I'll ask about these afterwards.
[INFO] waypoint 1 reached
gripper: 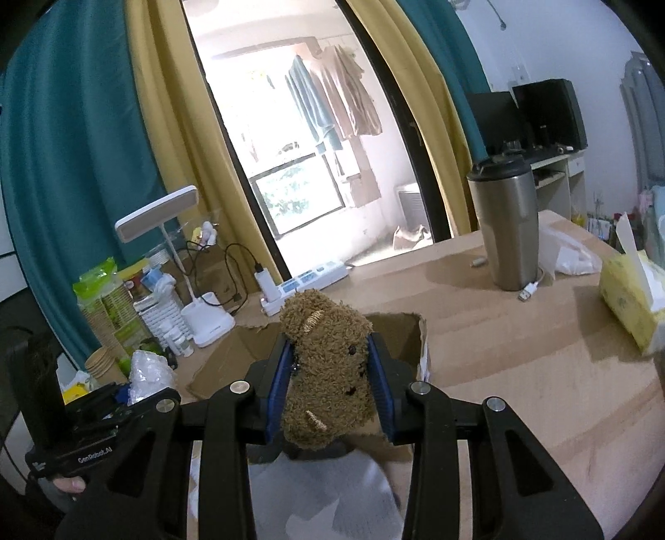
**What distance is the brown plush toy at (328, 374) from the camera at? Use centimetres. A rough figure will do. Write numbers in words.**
eleven centimetres

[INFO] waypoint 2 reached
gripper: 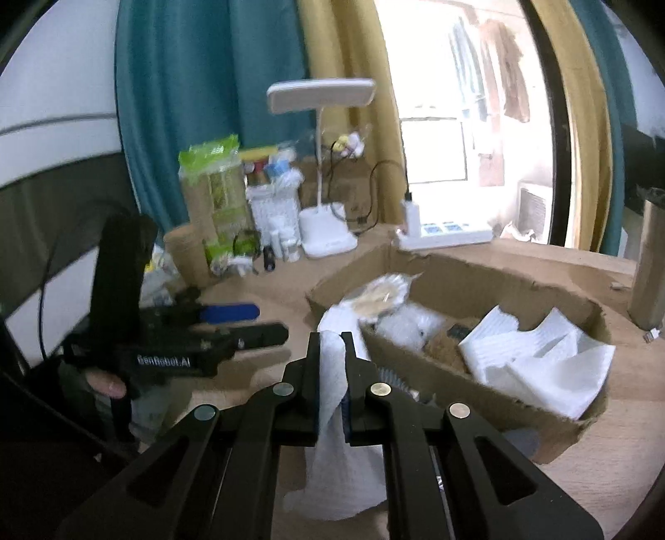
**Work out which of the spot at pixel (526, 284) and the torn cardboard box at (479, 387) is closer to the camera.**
the torn cardboard box at (479, 387)

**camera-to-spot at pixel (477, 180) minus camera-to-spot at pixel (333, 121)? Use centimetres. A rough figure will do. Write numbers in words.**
one hundred forty-six centimetres

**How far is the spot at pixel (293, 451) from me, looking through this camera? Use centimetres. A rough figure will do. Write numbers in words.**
sixteen centimetres

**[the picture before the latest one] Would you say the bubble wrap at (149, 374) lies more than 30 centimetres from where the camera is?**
no

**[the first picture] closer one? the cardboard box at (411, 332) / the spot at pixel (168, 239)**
the cardboard box at (411, 332)

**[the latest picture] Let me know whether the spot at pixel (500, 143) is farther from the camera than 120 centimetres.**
yes

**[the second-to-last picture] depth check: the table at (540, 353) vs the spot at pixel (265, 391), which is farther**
the table at (540, 353)

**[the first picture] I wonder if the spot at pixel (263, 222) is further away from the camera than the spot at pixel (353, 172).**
no

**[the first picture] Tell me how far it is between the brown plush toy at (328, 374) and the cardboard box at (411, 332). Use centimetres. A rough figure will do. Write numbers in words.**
fifteen centimetres

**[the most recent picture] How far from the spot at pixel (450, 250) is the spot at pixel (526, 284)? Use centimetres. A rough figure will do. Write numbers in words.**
twenty-four centimetres

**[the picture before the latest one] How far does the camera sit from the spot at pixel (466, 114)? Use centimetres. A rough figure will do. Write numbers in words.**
seventy-seven centimetres

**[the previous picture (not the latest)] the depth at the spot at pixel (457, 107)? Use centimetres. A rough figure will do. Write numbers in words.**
seventy-six centimetres

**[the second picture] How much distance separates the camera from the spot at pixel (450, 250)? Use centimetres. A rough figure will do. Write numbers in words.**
forty-one centimetres

